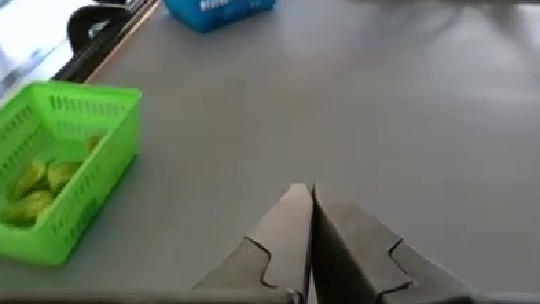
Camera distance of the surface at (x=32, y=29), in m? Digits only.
2.571

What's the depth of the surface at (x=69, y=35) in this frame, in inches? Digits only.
21.9

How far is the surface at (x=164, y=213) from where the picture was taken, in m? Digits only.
0.349

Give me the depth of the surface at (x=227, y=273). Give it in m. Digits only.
0.064

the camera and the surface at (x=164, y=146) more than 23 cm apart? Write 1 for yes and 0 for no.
1

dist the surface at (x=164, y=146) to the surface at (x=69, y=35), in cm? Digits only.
25.9

